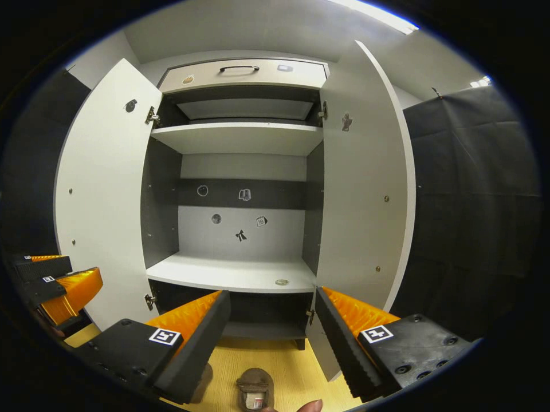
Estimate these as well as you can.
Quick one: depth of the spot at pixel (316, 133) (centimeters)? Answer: 42.7 centimeters
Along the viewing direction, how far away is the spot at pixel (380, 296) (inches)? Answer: 6.8 inches
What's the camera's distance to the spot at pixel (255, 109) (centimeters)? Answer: 56.8 centimeters
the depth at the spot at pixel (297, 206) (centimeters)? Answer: 68.8 centimeters
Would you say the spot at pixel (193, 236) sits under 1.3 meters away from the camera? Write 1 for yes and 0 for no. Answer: 1
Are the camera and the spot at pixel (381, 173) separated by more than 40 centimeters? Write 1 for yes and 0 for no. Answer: 0
